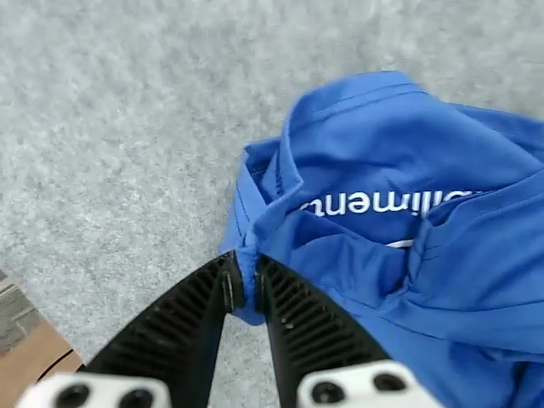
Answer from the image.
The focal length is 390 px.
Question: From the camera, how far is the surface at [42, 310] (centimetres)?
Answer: 25.2 centimetres

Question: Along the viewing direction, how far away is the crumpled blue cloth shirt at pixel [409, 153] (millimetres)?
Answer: 196 millimetres

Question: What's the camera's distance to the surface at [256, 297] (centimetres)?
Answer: 12.7 centimetres

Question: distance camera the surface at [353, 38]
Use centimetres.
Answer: 21.8 centimetres

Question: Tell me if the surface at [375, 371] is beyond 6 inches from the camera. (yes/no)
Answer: no

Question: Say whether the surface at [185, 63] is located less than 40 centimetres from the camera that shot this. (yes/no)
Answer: yes

